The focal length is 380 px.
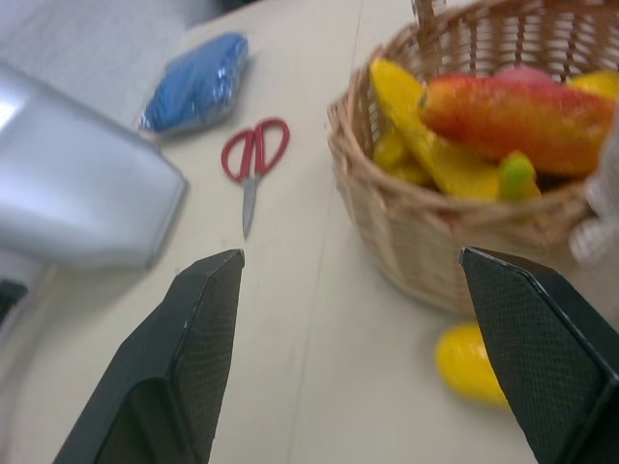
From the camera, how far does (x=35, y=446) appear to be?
12.57 inches

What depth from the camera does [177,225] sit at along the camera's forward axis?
0.418 meters

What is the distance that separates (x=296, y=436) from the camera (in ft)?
0.768

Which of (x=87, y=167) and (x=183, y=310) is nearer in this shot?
(x=183, y=310)

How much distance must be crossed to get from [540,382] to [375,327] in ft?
0.619

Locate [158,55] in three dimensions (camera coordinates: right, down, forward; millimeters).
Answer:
(-252, -300, 634)

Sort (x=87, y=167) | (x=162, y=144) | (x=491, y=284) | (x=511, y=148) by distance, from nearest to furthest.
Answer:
(x=491, y=284), (x=511, y=148), (x=87, y=167), (x=162, y=144)

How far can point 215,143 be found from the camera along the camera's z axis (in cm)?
48.1

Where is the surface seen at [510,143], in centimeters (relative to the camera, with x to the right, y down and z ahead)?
(10.2, -4.6, 19.1)

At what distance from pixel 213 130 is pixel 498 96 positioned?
1.276ft

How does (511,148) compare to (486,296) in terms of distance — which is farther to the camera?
(511,148)

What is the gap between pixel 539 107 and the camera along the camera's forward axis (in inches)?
7.12

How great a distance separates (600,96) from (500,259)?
15.1cm

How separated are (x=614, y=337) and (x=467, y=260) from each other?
0.043 m

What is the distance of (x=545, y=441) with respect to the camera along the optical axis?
0.221 feet

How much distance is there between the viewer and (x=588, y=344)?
59mm

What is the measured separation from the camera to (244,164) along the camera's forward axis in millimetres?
418

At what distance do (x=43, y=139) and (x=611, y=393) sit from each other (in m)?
0.421

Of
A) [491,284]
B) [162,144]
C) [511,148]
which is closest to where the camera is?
[491,284]

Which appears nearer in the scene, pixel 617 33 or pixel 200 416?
pixel 200 416

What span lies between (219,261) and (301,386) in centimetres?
19.1

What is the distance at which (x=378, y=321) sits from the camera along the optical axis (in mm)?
256

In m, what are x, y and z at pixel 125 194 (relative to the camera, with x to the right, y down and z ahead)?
(-0.187, -0.040, 0.388)
